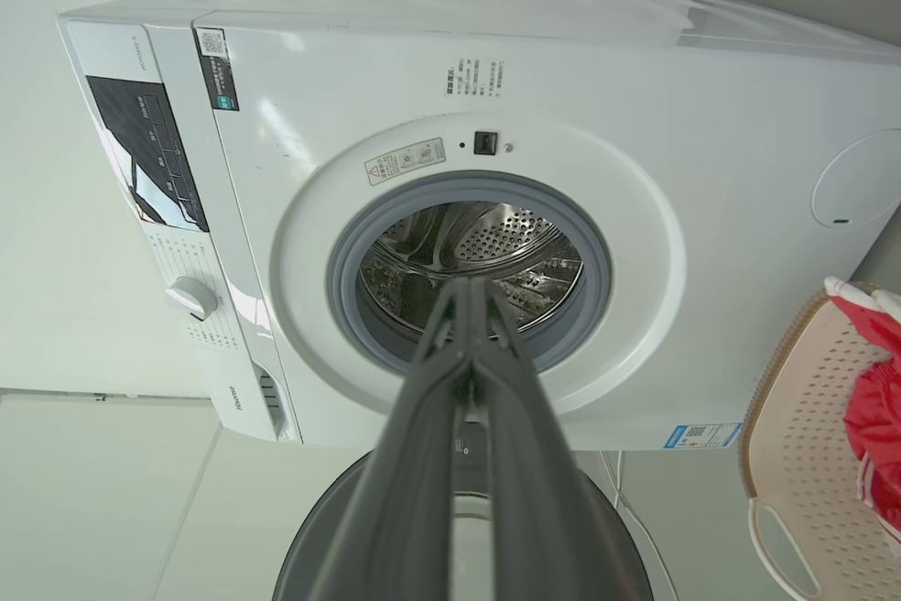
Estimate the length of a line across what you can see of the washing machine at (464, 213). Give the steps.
Physical size ≈ 81.8 cm
Edges: (127, 204), (885, 225)
Size in the image = sqrt((885 - 127)^2 + (225 - 204)^2) = 758 px
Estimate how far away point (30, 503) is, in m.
1.170
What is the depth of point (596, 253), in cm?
51.5
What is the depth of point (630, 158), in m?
0.426
